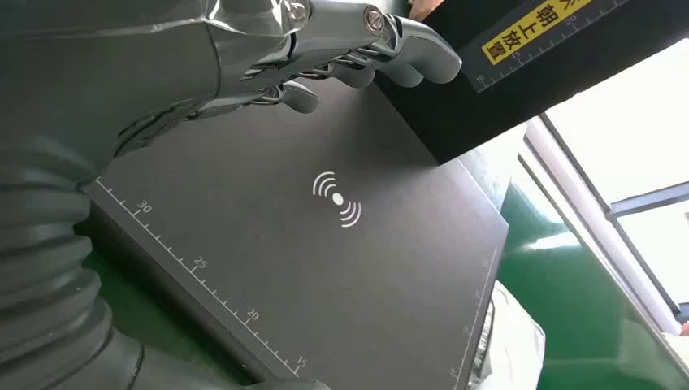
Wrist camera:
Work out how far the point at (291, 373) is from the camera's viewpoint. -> 0.126 m
